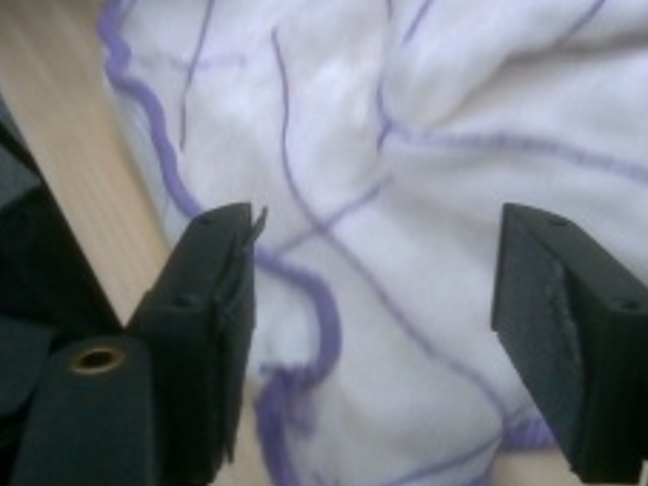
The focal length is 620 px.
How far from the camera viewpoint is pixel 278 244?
0.19 metres

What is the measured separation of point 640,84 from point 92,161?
18.1 centimetres

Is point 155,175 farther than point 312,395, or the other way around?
point 155,175

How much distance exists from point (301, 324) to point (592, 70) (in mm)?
107

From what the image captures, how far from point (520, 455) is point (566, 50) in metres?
0.11

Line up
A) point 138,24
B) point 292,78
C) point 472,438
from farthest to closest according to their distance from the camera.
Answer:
point 138,24, point 292,78, point 472,438

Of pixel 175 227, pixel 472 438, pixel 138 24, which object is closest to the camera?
pixel 472 438

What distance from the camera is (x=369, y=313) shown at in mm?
172

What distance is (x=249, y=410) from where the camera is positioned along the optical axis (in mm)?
168

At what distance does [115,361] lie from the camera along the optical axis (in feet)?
0.23

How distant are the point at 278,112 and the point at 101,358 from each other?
0.15 meters

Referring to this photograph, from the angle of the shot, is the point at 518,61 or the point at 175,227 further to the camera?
the point at 175,227

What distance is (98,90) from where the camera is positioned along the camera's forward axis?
243mm

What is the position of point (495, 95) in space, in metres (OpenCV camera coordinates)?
(0.047, -0.041, 0.169)

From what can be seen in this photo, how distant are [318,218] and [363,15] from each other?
0.09m

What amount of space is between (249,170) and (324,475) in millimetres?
98

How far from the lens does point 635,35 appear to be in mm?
175

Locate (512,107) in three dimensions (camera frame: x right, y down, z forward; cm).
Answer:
(5.1, -3.7, 16.7)

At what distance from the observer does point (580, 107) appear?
163 millimetres

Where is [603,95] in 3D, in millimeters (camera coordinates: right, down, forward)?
(74, -39, 163)

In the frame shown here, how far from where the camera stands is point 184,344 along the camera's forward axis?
7.1 cm

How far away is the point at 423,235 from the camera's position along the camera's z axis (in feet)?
0.58
